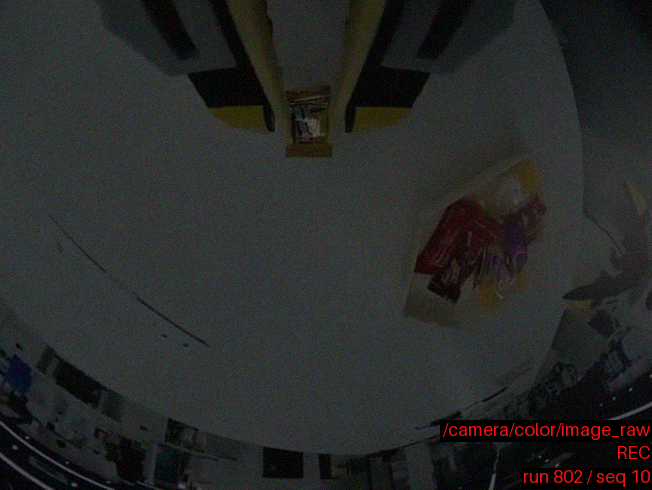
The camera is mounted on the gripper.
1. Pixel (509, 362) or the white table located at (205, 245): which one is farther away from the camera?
pixel (509, 362)
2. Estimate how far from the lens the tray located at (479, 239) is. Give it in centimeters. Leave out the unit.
21
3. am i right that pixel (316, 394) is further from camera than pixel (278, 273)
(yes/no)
yes
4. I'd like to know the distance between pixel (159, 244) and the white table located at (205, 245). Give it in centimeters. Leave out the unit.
5
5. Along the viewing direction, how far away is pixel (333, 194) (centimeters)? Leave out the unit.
20
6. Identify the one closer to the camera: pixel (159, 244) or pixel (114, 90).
pixel (114, 90)
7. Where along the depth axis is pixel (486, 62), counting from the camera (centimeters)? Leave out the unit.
14
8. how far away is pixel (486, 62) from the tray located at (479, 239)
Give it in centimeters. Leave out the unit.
16
